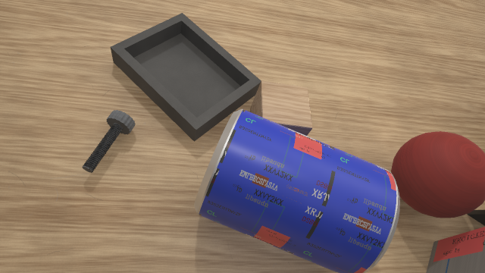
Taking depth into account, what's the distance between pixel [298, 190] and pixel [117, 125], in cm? Approximately 14.2 centimeters.
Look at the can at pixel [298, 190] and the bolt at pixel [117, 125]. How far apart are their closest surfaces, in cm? Approximately 6.8 centimeters.
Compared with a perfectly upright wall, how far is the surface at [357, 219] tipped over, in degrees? Approximately 61 degrees.
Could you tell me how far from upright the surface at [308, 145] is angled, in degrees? Approximately 66 degrees.
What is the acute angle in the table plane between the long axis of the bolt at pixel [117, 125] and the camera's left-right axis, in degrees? Approximately 71 degrees.
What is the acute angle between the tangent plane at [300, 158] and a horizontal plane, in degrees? Approximately 3 degrees.
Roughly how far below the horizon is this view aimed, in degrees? Approximately 57 degrees.
